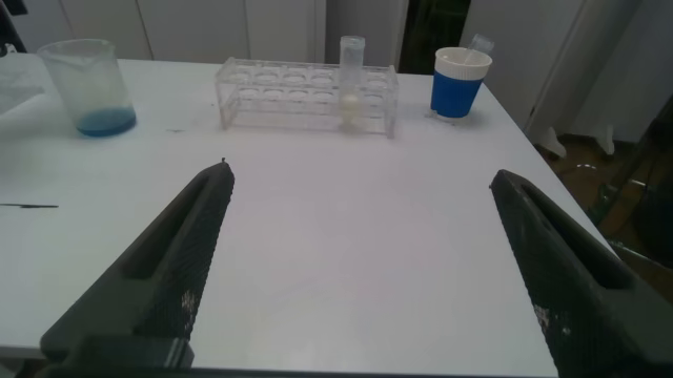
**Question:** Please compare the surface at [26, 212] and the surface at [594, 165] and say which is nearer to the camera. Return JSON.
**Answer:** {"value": "surface at [26, 212]"}

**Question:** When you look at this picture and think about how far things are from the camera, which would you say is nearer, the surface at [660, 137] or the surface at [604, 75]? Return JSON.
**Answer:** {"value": "surface at [660, 137]"}

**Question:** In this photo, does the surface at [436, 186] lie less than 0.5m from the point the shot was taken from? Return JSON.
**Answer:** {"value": true}

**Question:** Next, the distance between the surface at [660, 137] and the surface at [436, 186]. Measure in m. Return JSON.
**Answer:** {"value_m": 0.887}

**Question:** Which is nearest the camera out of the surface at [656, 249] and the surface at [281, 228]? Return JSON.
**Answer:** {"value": "surface at [281, 228]"}

